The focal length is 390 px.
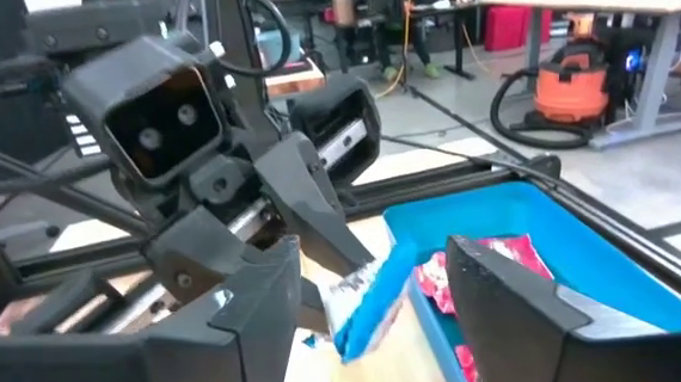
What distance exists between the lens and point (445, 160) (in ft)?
2.24

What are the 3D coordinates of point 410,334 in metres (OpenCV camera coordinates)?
(0.068, 0.139, 0.374)

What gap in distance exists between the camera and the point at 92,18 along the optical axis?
0.617 feet

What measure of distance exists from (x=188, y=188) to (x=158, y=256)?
38mm

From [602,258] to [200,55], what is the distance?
38.1 centimetres

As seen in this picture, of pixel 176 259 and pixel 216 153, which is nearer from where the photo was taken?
pixel 176 259

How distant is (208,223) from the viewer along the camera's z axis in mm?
152

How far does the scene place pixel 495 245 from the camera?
18.06 inches

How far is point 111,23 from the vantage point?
0.628 ft

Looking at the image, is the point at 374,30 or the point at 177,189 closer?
the point at 177,189

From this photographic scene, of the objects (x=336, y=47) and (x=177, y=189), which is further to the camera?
(x=336, y=47)

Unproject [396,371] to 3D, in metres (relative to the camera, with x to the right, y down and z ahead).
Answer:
(0.049, 0.160, 0.341)

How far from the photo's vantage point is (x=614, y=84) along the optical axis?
2.51 m

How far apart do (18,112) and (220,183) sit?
3.29m

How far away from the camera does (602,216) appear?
0.48 m

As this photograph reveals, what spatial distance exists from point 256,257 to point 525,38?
5098mm

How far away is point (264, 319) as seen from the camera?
0.226 feet

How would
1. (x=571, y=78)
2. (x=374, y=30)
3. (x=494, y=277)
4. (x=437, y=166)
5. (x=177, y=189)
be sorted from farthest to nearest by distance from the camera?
1. (x=374, y=30)
2. (x=571, y=78)
3. (x=437, y=166)
4. (x=177, y=189)
5. (x=494, y=277)

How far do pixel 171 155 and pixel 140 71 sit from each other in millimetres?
36

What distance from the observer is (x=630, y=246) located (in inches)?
16.51

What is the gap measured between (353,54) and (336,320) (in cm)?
415.3

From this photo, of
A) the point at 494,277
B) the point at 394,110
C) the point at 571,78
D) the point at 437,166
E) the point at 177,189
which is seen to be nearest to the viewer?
the point at 494,277

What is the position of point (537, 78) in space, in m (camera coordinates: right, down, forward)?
(1.488, -0.855, 2.898)
